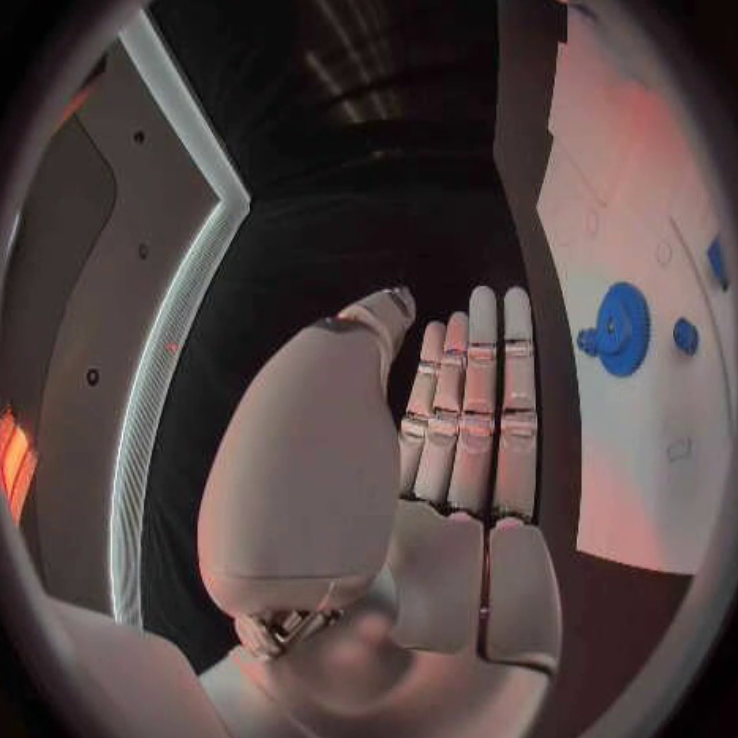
(1) Please tell me the depth of the surface at (226, 166) as seen from the camera.
Solution: It's 115.8 cm away.
(2) How far away does the surface at (304, 177) sit from the point where this was shot?
Solution: It's 119.2 cm away.
(3) distance the surface at (226, 166) and the surface at (304, 177)
Solution: Roughly 70.0 cm.
(4) What depth does the camera see the surface at (201, 253) at?
Solution: About 115.4 cm from the camera.
(5) I'd like the distance from the camera to the surface at (451, 237).
Solution: Close to 74.1 cm.
(6) What is the distance between the camera and the surface at (395, 248)?
Solution: 79.8 cm, roughly.
(7) Say whether the surface at (282, 231) is located less than 50 cm from the camera that shot this. Write 1 for yes and 0 for no.
Solution: 0
